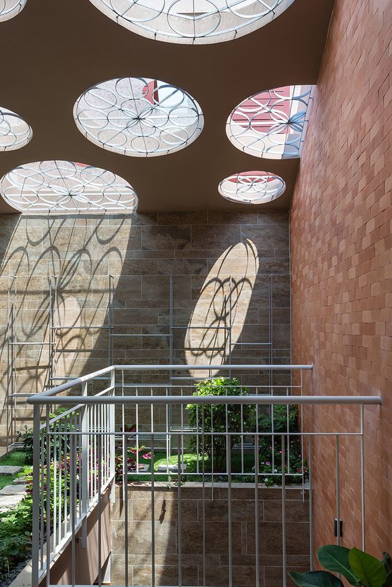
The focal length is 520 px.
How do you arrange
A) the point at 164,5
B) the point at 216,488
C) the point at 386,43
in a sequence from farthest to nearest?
1. the point at 216,488
2. the point at 164,5
3. the point at 386,43

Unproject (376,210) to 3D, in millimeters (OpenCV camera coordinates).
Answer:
(919, -421, 2634)

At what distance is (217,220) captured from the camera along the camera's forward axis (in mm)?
6933

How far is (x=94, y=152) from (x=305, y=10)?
2.72 m

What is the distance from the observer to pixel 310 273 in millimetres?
4996

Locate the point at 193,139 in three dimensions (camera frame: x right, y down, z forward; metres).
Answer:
(-0.03, -1.64, 5.60)

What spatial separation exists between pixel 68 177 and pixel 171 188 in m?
1.32

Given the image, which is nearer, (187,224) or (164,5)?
(164,5)

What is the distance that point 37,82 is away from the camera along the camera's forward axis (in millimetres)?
4770

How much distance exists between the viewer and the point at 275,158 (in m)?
5.85

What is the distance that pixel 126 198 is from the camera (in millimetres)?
6980

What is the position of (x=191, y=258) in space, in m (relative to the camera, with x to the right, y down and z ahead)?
(-0.06, -0.46, 6.93)

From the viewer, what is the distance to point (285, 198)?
21.8 ft

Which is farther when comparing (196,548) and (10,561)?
(196,548)

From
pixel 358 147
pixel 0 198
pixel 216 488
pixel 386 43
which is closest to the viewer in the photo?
pixel 386 43

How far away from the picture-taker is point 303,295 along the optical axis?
5532mm

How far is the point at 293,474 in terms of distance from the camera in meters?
4.83

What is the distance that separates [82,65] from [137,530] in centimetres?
439

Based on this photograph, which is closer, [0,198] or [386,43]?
[386,43]

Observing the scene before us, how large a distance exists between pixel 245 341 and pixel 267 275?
92cm

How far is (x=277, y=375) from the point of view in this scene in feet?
22.0

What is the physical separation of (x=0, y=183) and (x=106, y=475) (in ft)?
12.9

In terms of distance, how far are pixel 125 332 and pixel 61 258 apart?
4.44 ft
